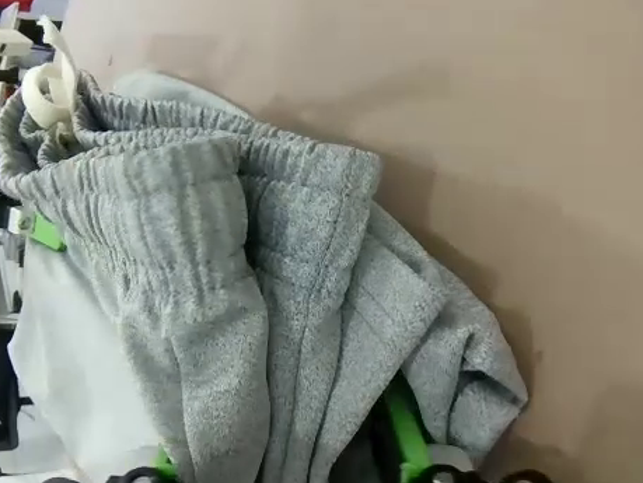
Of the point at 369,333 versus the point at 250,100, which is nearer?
the point at 369,333

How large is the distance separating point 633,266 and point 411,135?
0.259ft

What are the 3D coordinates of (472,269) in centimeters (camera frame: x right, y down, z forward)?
(4.2, 0.7, 13.7)

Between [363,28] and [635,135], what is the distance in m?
0.104

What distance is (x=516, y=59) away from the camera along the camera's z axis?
0.127 metres

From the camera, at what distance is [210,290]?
120 mm

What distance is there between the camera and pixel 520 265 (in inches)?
4.95

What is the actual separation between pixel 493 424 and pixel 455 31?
112 millimetres

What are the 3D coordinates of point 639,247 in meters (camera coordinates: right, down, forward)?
(0.074, 0.000, 0.101)

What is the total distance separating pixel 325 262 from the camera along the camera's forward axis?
0.402 feet

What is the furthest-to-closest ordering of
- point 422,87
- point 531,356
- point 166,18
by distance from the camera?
point 166,18 → point 422,87 → point 531,356

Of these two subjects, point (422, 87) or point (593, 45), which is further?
point (422, 87)

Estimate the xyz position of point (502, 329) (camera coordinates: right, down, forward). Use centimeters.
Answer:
(4.8, 2.3, 12.8)

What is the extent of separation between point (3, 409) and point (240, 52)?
10.115 ft

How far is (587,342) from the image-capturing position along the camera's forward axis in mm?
110

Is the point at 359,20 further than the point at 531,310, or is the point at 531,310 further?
the point at 359,20

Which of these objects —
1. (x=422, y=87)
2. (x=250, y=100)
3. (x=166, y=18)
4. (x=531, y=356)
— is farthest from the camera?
(x=166, y=18)

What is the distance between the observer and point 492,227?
132mm

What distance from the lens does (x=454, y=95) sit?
14.3cm

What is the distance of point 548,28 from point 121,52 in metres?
0.360

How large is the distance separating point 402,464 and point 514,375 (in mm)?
36

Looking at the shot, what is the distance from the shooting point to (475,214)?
0.449 ft

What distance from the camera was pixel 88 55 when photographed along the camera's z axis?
18.27 inches
